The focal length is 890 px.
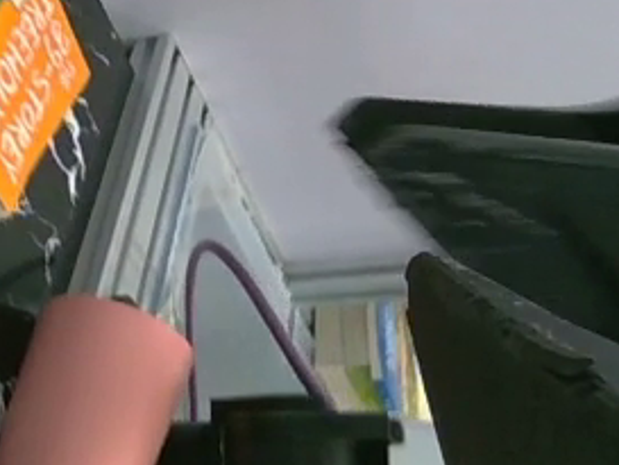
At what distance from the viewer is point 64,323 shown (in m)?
0.398

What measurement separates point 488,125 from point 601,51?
41.0cm

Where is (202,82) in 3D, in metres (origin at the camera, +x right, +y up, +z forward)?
(-0.081, 0.113, 0.660)

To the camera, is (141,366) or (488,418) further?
(141,366)

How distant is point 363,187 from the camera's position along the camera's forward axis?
29.20 inches

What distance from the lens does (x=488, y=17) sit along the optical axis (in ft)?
1.974

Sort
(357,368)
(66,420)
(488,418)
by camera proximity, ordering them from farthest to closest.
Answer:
(357,368)
(66,420)
(488,418)

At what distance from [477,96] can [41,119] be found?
1.164 feet

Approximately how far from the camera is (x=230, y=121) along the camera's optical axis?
2.267 ft

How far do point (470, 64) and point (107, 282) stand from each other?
0.305m

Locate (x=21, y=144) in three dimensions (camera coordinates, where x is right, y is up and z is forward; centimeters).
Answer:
(-13.0, 4.0, 38.5)

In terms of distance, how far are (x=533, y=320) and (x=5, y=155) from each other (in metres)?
0.302

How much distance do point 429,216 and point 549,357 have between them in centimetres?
8.7

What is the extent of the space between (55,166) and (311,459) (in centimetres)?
20.0

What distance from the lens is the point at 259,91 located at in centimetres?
66.5

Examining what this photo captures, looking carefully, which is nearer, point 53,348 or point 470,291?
point 470,291

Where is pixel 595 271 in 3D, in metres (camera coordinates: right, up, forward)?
(0.058, -0.007, 0.194)

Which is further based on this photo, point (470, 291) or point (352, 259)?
point (352, 259)

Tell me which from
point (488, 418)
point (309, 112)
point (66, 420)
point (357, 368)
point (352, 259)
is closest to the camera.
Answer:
point (488, 418)

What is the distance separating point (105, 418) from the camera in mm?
381

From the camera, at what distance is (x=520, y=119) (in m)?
0.256

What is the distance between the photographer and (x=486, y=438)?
0.407ft

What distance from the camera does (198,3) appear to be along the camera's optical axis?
23.67 inches
